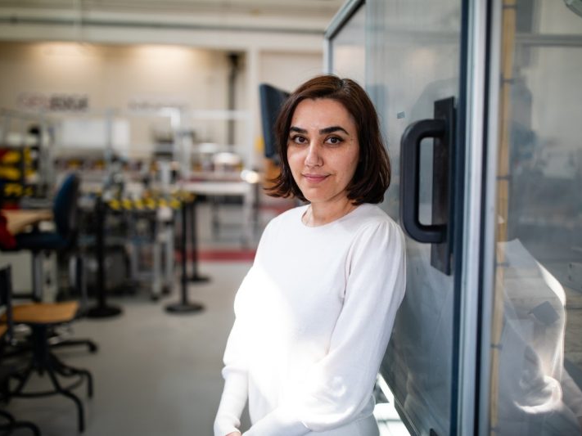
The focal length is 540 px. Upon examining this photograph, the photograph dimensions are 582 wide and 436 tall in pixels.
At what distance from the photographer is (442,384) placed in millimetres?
1058

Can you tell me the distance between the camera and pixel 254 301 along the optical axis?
1.22 meters

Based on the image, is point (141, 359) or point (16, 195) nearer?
point (141, 359)

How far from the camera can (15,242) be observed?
3628 millimetres

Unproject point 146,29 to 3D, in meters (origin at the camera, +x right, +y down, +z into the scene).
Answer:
(-2.70, -3.51, 10.04)

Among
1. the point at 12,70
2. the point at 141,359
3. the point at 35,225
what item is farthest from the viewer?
the point at 12,70

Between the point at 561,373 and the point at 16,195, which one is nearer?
the point at 561,373

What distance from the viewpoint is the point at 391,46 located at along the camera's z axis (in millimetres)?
1324

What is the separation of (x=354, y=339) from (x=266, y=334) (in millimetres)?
241

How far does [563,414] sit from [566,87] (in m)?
0.55

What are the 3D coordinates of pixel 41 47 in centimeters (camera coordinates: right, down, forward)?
(-552, -378, 1194)

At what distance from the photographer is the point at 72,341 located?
139 inches

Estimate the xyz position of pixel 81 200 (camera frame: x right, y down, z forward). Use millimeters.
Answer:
(-2159, -177, 5560)

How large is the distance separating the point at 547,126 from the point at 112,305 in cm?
433

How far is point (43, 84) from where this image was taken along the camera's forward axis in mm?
11955

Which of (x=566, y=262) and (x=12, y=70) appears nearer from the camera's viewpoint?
(x=566, y=262)

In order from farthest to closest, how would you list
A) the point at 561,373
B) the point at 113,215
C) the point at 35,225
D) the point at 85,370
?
the point at 113,215 > the point at 35,225 > the point at 85,370 > the point at 561,373

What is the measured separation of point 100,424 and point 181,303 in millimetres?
1988

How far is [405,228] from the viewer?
3.27ft

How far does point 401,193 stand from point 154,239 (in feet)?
13.9

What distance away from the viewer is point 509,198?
0.90 m

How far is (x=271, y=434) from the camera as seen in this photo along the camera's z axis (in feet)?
3.39

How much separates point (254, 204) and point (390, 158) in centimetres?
760
